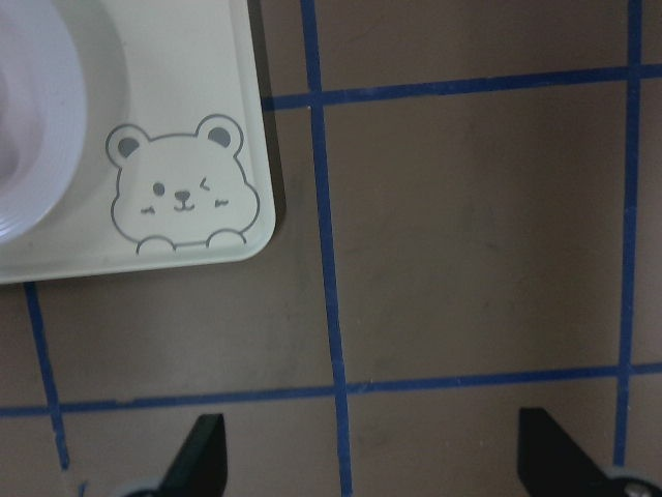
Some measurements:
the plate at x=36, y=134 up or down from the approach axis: up
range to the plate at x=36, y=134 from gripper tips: 343 mm
